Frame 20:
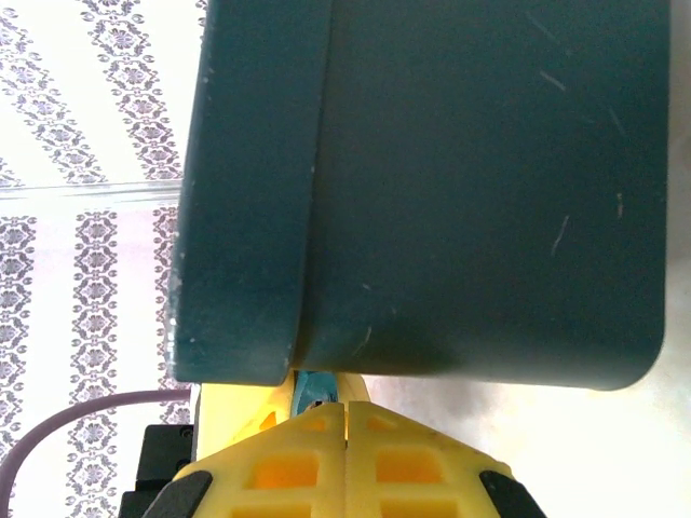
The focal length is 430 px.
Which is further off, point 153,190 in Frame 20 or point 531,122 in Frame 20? point 153,190 in Frame 20
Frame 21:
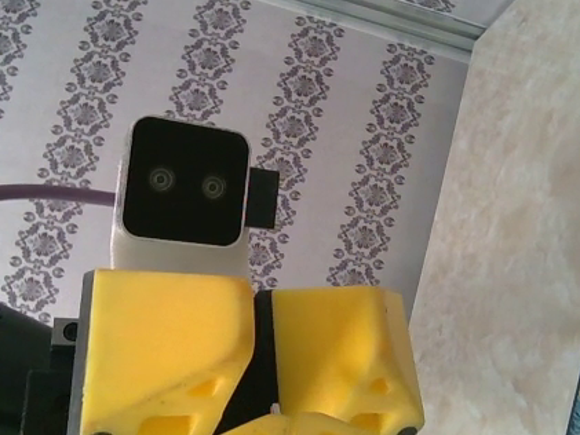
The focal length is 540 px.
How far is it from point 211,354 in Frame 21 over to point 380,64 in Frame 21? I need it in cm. 72.3cm
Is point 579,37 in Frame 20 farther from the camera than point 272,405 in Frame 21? no
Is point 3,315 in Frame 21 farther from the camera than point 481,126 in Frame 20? yes
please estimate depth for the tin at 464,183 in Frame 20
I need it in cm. 7.3cm
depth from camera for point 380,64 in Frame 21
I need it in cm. 76.4cm
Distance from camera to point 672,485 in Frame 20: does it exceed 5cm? yes
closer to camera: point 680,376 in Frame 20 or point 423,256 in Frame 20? point 423,256 in Frame 20
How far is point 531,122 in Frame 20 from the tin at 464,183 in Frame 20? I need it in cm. 1.8cm
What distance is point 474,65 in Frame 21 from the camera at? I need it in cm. 68.3cm
